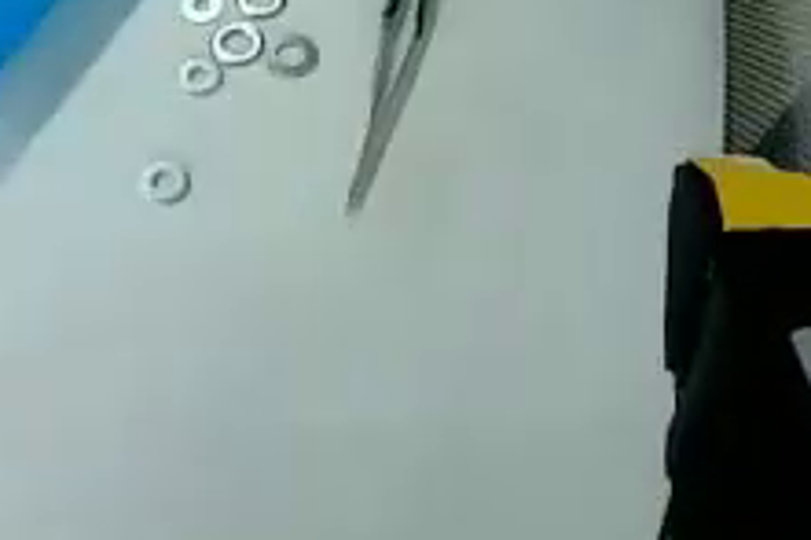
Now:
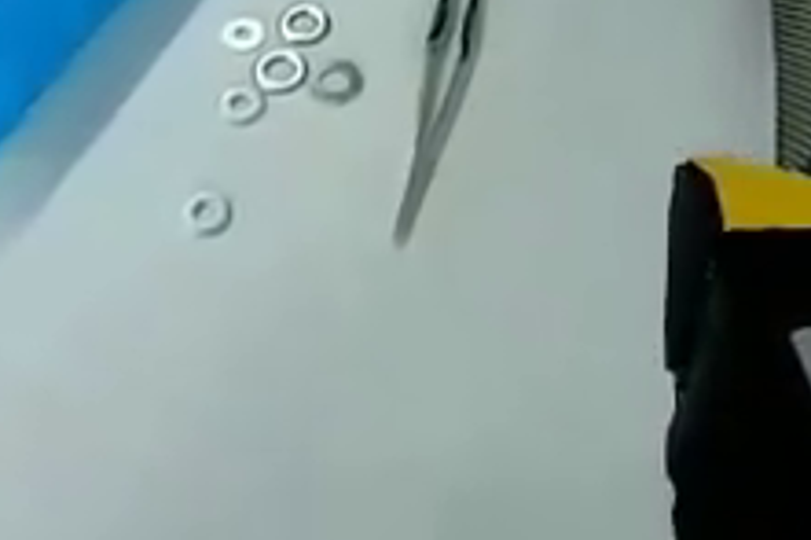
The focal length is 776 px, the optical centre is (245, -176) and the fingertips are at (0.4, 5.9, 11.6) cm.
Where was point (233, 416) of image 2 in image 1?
[193, 386]
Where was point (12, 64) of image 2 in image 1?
out of view
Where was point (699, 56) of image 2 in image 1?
[660, 44]
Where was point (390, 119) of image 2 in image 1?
[345, 93]
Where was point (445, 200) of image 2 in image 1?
[399, 176]
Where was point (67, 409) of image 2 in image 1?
[35, 376]
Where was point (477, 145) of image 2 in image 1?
[430, 123]
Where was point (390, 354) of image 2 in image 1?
[344, 327]
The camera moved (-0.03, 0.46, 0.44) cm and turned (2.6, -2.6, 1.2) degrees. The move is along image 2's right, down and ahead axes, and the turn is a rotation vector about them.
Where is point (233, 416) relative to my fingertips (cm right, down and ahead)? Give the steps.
Same point in image 1: (193, 386)
Lens distortion: too large to triangulate
Estimated depth ≈ 16.1 cm
Right of the camera ≈ -0.3 cm
Down from the camera ≈ 15.6 cm
From the fingertips = (right, down, depth) − fingertips = (-0.3, 15.6, 16.1) − (0.4, 5.9, 11.6) = (-0.7, 9.7, 4.5) cm
Between the fingers? no
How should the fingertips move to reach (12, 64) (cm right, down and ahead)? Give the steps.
Same point in image 1: out of view, so can't triangulate
Estimated depth ≈ 24.2 cm
Right of the camera ≈ -7.7 cm
Down from the camera ≈ 8.0 cm
From the fingertips = (right, down, depth) − fingertips = (-7.7, 8.0, 24.2) − (0.4, 5.9, 11.6) = (-8.1, 2.1, 12.6) cm
Between the fingers? no
